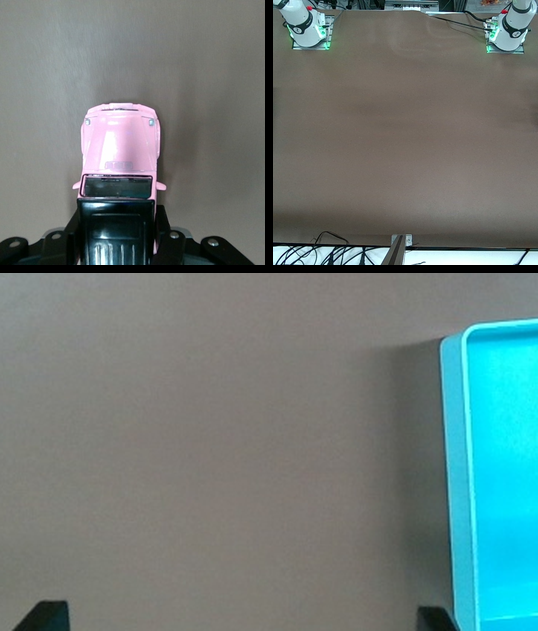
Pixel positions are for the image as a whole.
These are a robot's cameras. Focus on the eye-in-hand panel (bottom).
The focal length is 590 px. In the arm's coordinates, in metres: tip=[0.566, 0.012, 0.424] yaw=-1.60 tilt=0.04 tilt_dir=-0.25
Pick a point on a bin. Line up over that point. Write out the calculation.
Bin: pixel (455, 474)
Where the gripper would land: (269, 429)
Offset right in the image ≈ 0.176 m
Offset up in the image ≈ -0.042 m
Image right, in the arm's axes = (cos(yaw), sin(yaw)) = (cos(-1.60), sin(-1.60)) = (-0.029, -1.000)
Image up, in the arm's axes = (-sin(yaw), cos(yaw)) = (1.000, -0.029)
Move = offset right × image right + offset up × image up = 0.176 × (-0.029, -1.000) + (-0.042) × (1.000, -0.029) = (-0.047, -0.175) m
New position = tip + move = (0.566, 0.012) + (-0.047, -0.175) = (0.519, -0.163) m
Length of the move = √((-0.047)² + (-0.175)²) = 0.181 m
Lined up before the move (within 0.02 m)? 0.181 ≥ 0.02, so no
